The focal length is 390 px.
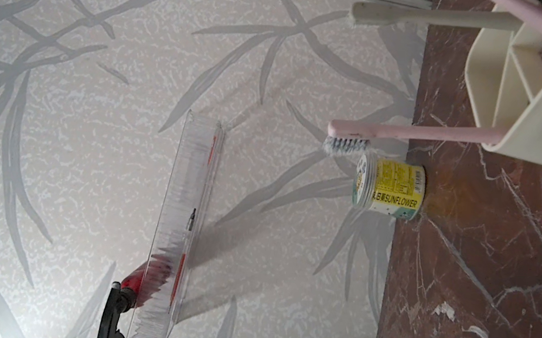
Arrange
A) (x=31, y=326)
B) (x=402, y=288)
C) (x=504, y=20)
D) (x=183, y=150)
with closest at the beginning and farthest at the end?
(x=504, y=20)
(x=402, y=288)
(x=183, y=150)
(x=31, y=326)

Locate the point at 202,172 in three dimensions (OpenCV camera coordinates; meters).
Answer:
(-0.111, 0.004, 0.643)

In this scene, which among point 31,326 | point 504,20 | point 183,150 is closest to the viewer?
point 504,20

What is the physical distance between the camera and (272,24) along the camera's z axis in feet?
2.462

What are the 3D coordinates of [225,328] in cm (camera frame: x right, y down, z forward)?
(-8.3, 26.6, 73.1)

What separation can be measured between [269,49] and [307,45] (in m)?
0.074

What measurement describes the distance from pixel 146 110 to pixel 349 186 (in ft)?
1.325

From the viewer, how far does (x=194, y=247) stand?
0.706 metres

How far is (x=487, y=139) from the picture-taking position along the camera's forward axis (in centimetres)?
19.3

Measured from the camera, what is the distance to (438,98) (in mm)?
581

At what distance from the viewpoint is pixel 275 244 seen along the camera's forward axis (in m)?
0.737

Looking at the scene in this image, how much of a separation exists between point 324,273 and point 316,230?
74 mm

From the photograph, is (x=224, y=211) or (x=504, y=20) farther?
(x=224, y=211)

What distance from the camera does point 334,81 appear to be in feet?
2.450

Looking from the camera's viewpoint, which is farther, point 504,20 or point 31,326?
point 31,326

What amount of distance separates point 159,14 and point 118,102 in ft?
0.579

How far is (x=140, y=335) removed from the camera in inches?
24.53

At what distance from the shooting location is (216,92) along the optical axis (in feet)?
2.445

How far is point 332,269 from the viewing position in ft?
2.409

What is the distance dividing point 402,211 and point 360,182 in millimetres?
72

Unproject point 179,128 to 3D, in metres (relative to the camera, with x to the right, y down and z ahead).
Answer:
(-0.172, -0.072, 0.742)

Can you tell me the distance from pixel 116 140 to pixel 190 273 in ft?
0.883

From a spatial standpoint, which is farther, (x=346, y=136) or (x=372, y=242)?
(x=372, y=242)
